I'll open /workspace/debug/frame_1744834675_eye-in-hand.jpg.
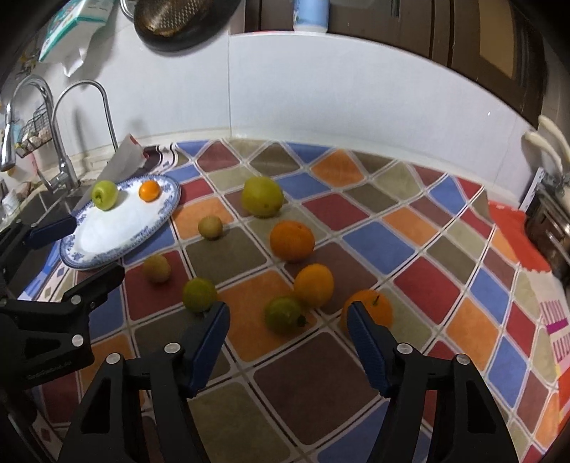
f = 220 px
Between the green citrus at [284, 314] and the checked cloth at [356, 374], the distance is 72 millimeters.
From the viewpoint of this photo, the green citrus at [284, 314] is 152 millimeters away.
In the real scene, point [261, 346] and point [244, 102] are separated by 377 millimeters, point to point.
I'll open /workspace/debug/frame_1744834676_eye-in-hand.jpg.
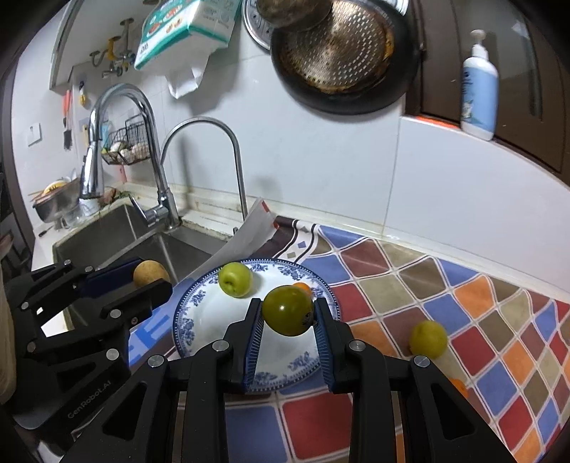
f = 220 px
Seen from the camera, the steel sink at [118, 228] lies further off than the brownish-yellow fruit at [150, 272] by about 431 millimeters.
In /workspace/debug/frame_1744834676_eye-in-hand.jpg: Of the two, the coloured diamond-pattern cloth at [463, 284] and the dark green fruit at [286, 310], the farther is the coloured diamond-pattern cloth.
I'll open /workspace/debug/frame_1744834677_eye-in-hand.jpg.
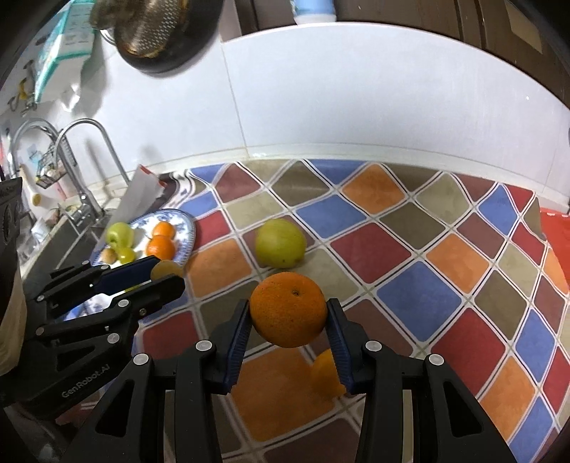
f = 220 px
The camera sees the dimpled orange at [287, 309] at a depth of 100 millimeters.
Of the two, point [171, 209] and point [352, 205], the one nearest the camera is point [352, 205].
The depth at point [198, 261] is 252 millimeters.
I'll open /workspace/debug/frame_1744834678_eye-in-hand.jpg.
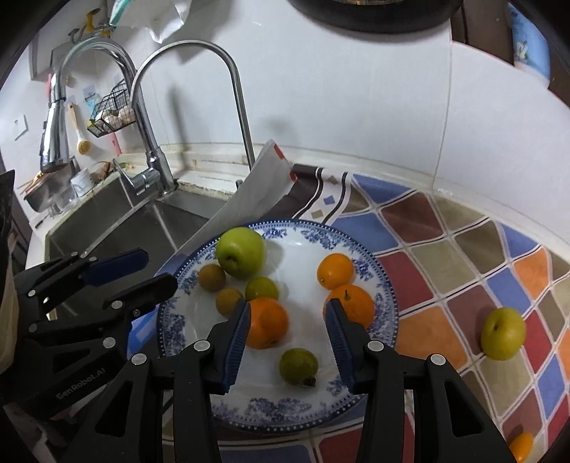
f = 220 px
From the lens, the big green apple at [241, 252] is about 194 millimeters away.
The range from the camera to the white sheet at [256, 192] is 271 millimeters.
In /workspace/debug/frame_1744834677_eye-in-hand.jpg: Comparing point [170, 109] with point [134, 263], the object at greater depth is point [170, 109].
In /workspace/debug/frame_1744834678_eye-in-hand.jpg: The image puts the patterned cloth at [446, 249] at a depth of 220 millimeters.
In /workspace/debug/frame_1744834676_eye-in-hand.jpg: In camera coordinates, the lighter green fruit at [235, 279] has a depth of 287 millimeters.
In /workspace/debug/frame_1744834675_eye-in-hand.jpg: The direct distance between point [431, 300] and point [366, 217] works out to 137 millimeters.
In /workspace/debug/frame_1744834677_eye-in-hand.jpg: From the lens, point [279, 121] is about 294 millimeters away.
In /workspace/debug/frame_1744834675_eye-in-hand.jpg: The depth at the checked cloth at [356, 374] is 138 millimeters.
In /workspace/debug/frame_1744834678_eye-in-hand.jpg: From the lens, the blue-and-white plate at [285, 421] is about 114 millimeters away.
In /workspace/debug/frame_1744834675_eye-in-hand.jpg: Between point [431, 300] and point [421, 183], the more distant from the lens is point [421, 183].
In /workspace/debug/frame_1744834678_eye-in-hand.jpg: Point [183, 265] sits 224 millimeters from the camera.
